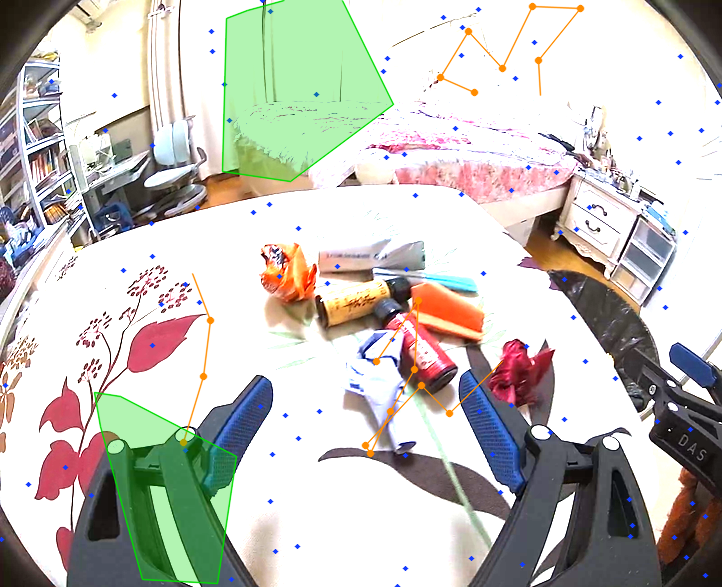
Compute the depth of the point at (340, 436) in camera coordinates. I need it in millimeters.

142 mm

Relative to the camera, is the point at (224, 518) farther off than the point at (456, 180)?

no

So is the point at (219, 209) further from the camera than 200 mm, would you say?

yes

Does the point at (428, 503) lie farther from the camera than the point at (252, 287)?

no

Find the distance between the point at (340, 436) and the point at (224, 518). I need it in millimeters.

83 mm

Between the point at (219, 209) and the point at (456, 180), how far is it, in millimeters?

716 mm

